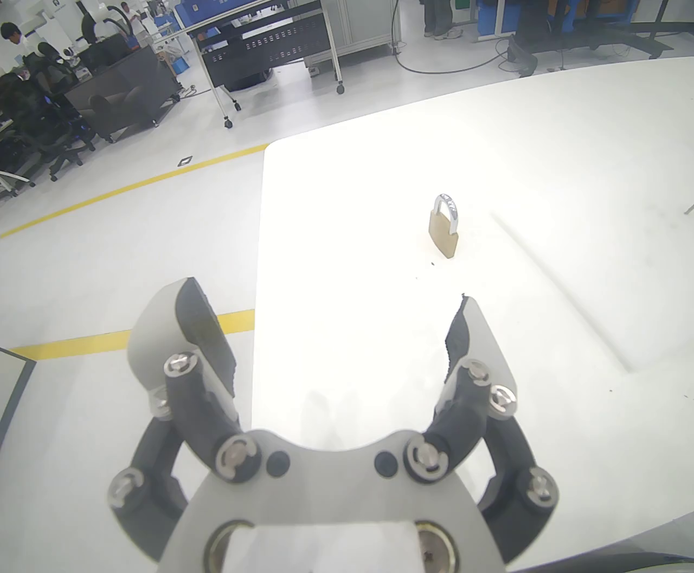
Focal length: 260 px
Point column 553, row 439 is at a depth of 17.9cm.
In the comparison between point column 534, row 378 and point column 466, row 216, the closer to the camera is point column 534, row 378.
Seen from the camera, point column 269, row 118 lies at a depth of 238.4cm.
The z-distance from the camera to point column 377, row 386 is 22.4cm.
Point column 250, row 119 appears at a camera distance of 250.3cm.
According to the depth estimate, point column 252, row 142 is 219.2cm from the camera.
